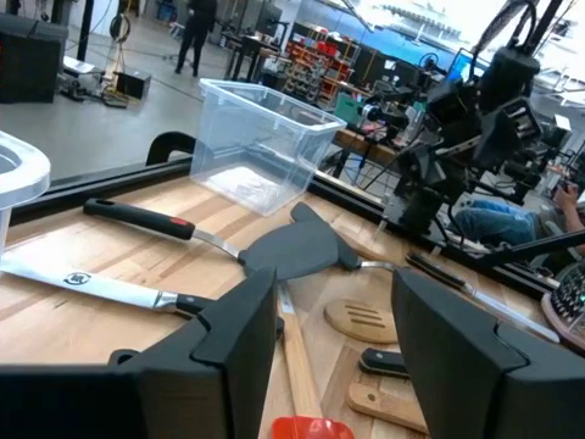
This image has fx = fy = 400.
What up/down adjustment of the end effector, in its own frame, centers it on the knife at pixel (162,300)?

Down 0.117m.

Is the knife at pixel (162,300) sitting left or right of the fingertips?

Left.

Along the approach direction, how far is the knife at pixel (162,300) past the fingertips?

Around 0.190m.

